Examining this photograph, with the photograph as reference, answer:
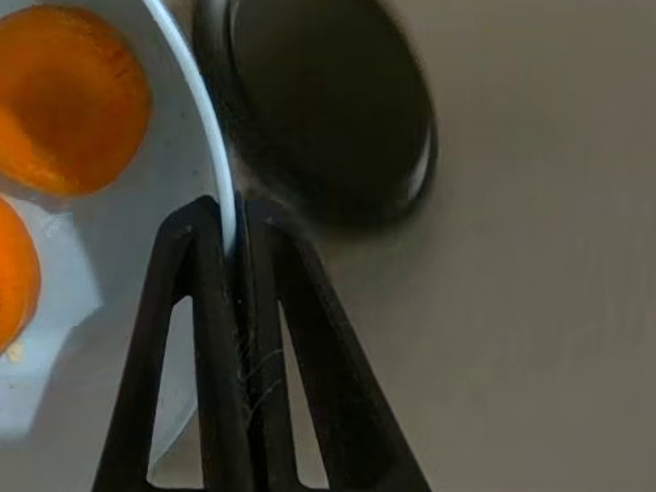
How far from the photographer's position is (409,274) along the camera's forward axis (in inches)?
22.89

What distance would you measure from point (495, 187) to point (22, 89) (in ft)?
1.466

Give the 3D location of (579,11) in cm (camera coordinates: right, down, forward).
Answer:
(15.8, -15.1, 58.4)

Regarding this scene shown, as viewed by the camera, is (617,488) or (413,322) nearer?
(617,488)

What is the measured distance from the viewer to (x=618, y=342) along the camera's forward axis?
448mm

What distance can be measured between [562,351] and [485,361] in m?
0.047

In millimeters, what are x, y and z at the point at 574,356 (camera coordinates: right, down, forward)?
(123, 57, 462)

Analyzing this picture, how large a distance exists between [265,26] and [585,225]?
212 millimetres

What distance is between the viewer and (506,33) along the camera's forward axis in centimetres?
63.0

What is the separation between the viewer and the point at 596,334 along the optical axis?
0.460 metres

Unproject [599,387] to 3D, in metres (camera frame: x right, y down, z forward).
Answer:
(0.130, 0.070, 0.445)

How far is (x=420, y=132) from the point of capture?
1.908 feet

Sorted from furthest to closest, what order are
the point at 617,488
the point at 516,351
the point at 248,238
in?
the point at 516,351 > the point at 617,488 > the point at 248,238

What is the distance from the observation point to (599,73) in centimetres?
54.5

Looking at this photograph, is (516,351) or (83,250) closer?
(83,250)

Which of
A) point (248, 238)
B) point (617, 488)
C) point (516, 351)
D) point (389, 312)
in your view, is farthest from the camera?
point (389, 312)

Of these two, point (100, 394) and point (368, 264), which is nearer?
point (100, 394)

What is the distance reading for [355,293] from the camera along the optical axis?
611 mm

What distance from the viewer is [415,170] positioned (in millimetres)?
566

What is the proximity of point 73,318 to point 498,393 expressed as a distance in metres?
0.355

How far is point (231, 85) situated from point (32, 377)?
0.322 meters

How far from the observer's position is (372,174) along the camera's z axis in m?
0.533

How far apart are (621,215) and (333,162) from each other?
156 millimetres
